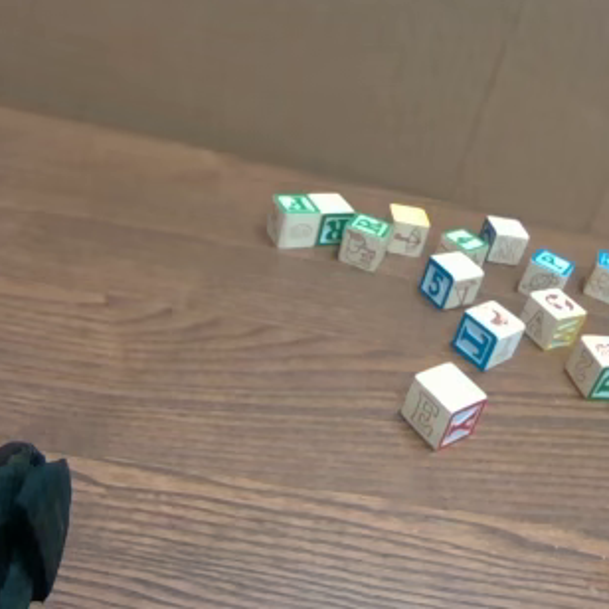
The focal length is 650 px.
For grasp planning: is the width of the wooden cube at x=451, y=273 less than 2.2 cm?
No
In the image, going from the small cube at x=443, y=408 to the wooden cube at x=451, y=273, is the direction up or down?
up
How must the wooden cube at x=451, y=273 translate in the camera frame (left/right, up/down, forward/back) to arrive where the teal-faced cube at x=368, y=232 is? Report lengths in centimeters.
left: 5.9 / up: 3.0 / forward: 2.1
